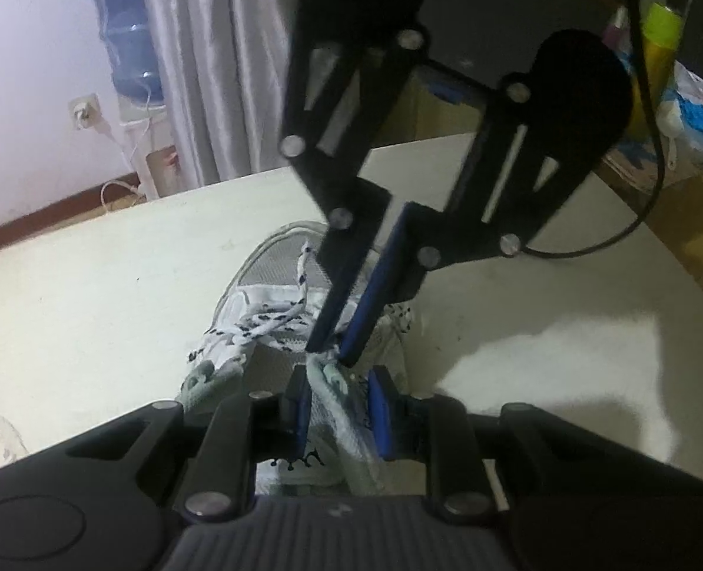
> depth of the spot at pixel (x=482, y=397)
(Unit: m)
About 0.237 meters.
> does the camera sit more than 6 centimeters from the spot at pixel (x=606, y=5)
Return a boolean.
True
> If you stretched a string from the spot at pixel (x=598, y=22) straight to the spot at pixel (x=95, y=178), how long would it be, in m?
I'd say 1.379 meters.
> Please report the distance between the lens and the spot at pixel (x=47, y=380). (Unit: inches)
The depth is 9.1 inches.
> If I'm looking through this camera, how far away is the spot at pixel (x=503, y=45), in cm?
It's roughly 12.5 centimeters from the lens.
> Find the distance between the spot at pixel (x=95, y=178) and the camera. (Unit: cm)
About 115.9 centimeters from the camera.
